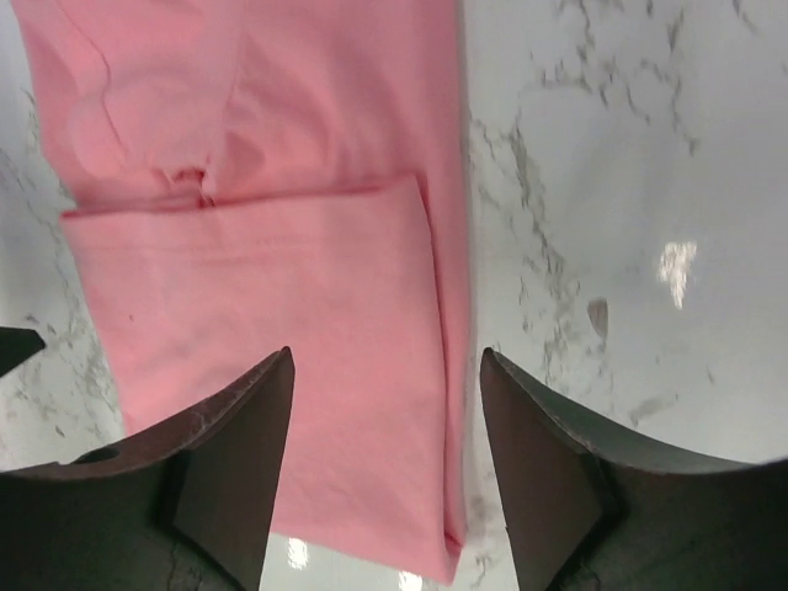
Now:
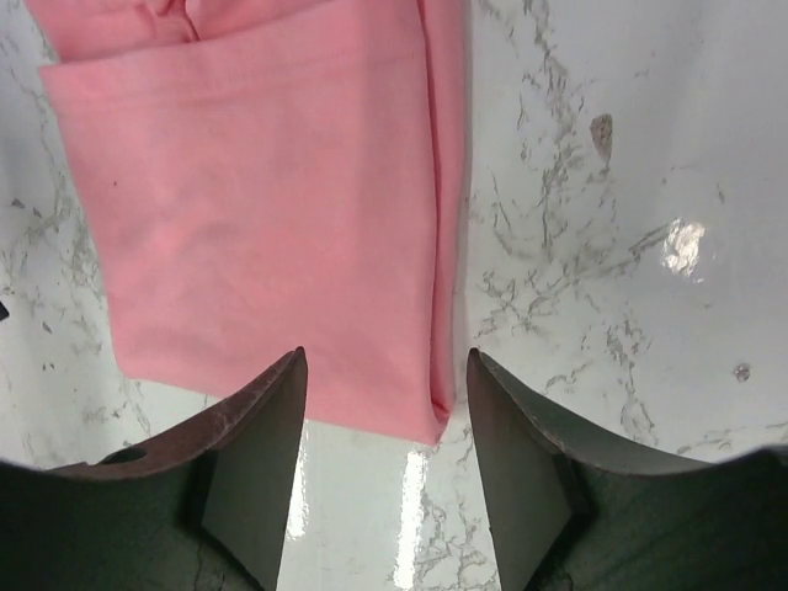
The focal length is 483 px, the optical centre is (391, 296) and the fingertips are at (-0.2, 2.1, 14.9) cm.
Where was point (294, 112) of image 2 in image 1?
[306, 277]
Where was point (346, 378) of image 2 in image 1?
[362, 517]
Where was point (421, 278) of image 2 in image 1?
[433, 433]
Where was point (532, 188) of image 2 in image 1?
[535, 355]
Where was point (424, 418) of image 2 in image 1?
[439, 560]
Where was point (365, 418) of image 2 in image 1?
[381, 553]
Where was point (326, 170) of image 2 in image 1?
[338, 330]
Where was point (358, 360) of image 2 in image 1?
[374, 501]
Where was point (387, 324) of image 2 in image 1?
[400, 470]
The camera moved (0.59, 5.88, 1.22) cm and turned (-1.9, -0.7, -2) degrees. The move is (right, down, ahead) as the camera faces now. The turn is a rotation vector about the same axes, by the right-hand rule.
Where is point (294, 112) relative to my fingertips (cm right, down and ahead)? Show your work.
In image 1: (306, 277)
Lens distortion: small
Corrected for the turn = (306, 277) rotated by (1.9, 0.7, 2) degrees = (313, 258)
Disparity in y = 258 - 112 = 146 px
Pixels from centre = 258 - 296 = -38 px
Depth = (focal length * move down - pixels from centre * move ahead) / disparity = (483 * 5.88 - (-38) * 1.22) / 146 = (2840.04 - (-46.36)) / 146 = 2886.4 / 146 = 19.8 cm
Right of the camera = (x - centre x) * depth / focal length = (294 - 391) * 19.8 / 483 = -4.0 cm
Down from the camera = (y - centre y) * depth / focal length = (112 - 296) * 19.8 / 483 = -7.5 cm
From the fingertips = (right, down, depth) - fingertips = (-4.0, -7.5, 19.8) - (-0.2, 2.1, 14.9) = (-3.8, -9.6, 4.9) cm
Between the fingers? no
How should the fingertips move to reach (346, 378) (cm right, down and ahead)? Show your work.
In image 1: (362, 517)
Lens distortion: small
Corrected for the turn = (362, 517) rotated by (1.9, 0.7, 2) degrees = (361, 497)
Disparity in y = 497 - 378 = 119 px
Pixels from centre = 497 - 296 = 201 px
Depth = (focal length * move down - pixels from centre * move ahead) / disparity = (483 * 5.88 - 201 * 1.22) / 119 = (2840.04 - 245.22) / 119 = 2594.82 / 119 = 21.8 cm
Right of the camera = (x - centre x) * depth / focal length = (346 - 391) * 21.8 / 483 = -2.0 cm
Down from the camera = (y - centre y) * depth / focal length = (378 - 296) * 21.8 / 483 = 3.7 cm
From the fingertips = (right, down, depth) - fingertips = (-2.0, 3.7, 21.8) - (-0.2, 2.1, 14.9) = (-1.8, 1.6, 6.9) cm
Between the fingers? no
